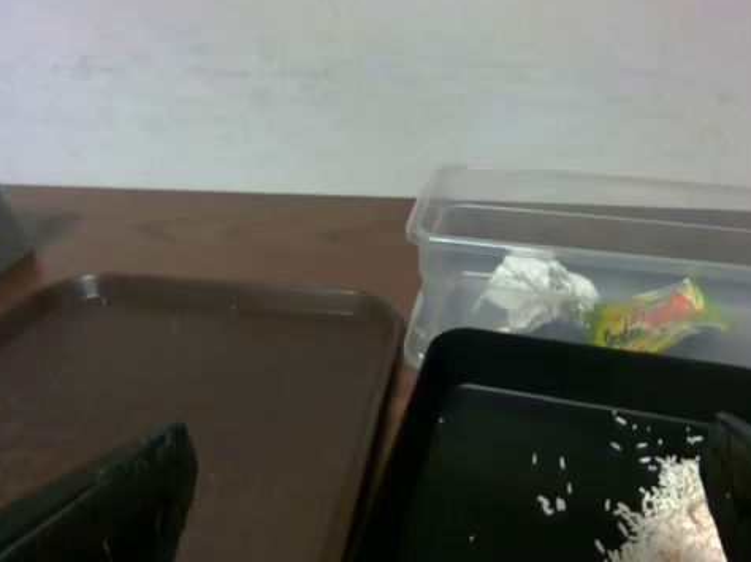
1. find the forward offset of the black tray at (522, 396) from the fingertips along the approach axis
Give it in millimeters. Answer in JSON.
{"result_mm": 204}
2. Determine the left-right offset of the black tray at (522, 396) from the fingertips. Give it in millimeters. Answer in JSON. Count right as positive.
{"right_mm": 54}
